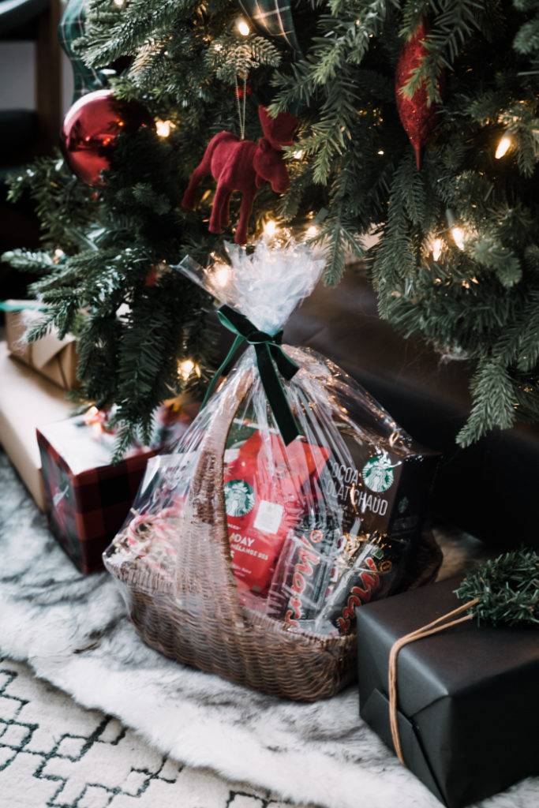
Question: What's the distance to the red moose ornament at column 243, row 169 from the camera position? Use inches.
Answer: 45.1

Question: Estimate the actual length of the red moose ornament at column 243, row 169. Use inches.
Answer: 6.3

